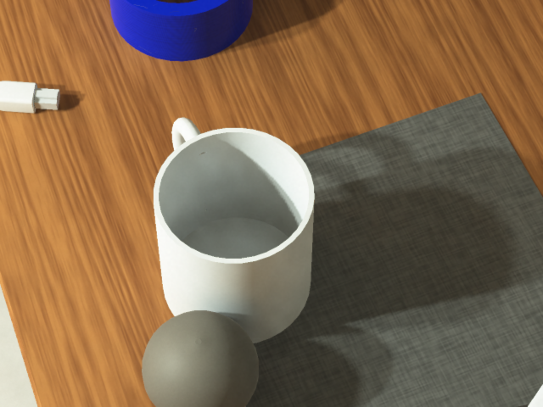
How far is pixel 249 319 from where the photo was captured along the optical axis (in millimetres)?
952

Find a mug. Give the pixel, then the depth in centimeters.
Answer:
[235,219], 102.0 centimeters

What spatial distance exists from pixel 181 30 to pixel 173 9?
0.016 meters

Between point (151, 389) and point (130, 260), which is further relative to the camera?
point (130, 260)

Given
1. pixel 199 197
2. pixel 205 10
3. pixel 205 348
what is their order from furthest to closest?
1. pixel 205 10
2. pixel 199 197
3. pixel 205 348

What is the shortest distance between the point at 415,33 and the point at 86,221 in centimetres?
26.0

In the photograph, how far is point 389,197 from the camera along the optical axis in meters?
1.033

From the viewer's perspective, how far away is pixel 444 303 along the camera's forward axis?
0.993 m

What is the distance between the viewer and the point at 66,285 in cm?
100.1

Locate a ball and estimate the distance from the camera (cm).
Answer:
[200, 362], 90.0 cm

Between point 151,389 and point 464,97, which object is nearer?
point 151,389

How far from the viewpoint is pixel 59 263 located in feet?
3.310

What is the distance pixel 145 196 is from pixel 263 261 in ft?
0.520

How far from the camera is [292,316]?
3.212ft

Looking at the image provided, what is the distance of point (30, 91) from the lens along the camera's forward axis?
3.482 feet

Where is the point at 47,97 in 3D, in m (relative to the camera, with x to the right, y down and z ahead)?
(-0.145, -0.069, 1.061)

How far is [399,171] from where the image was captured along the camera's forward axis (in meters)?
1.044

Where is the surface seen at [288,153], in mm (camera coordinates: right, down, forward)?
(10, -28, 936)

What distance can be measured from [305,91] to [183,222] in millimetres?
140
